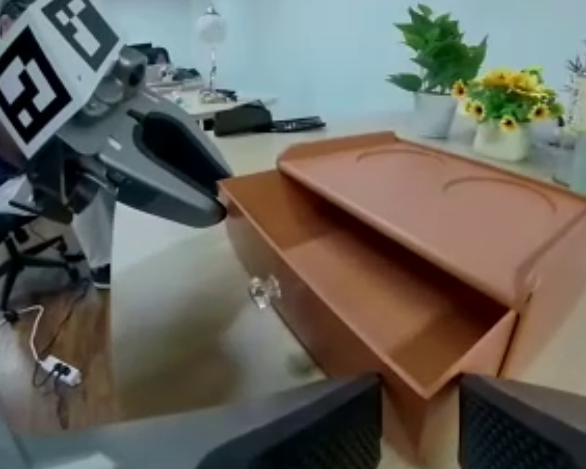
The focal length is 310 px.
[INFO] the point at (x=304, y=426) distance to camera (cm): 8
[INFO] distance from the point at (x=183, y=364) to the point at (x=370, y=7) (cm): 158
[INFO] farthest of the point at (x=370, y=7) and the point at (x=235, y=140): point at (x=370, y=7)
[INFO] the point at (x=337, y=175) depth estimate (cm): 25
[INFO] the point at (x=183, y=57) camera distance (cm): 469
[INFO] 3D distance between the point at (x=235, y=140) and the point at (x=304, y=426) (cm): 69
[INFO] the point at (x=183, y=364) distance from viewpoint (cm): 20
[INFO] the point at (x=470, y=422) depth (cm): 8
